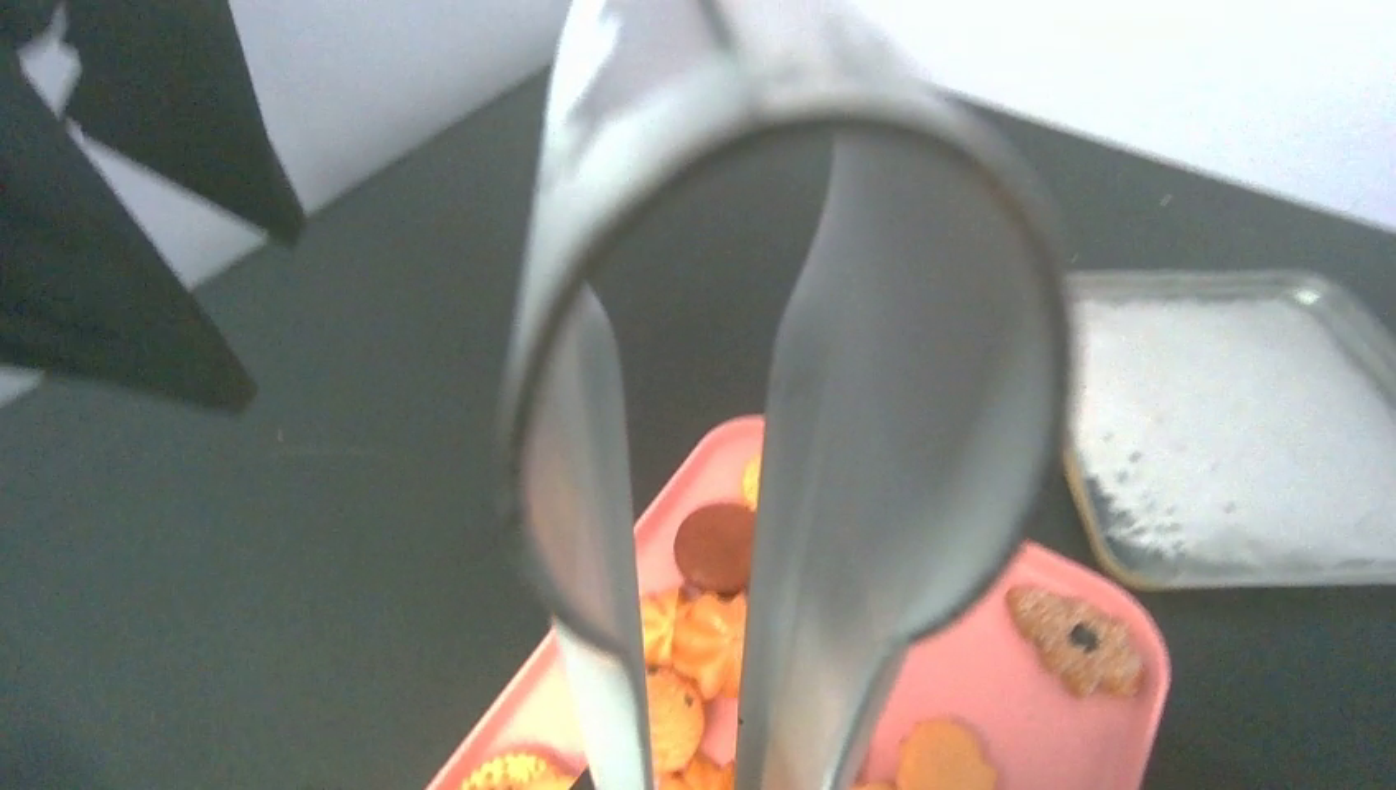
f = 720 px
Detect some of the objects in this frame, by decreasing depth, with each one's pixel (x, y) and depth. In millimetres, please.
silver metal baking tray: [1227, 428]; 352 mm
brown round cookie: [713, 547]; 316 mm
orange flower-shaped cookie: [660, 613]; 296 mm
pink tray: [978, 672]; 293 mm
orange flower-shaped cookie: [710, 634]; 290 mm
brown oval cookie: [1090, 650]; 287 mm
orange round cookie: [677, 721]; 273 mm

